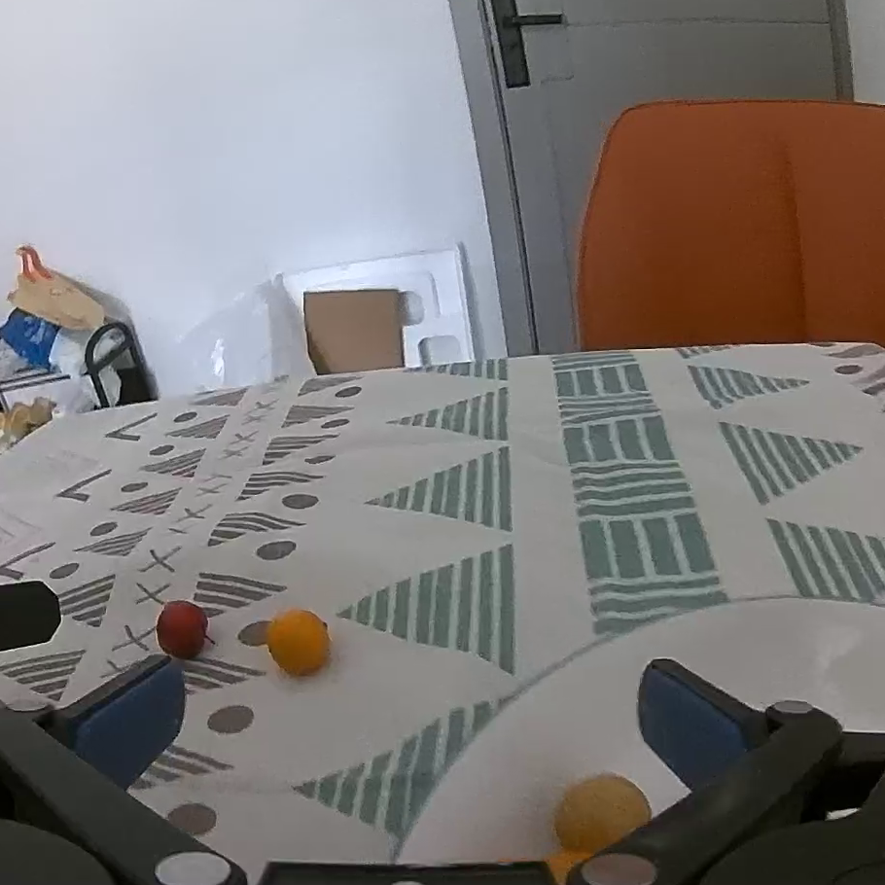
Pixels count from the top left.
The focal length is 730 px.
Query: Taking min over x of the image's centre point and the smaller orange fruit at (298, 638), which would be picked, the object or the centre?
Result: The object.
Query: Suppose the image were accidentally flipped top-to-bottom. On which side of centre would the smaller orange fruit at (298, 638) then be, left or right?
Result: Left.
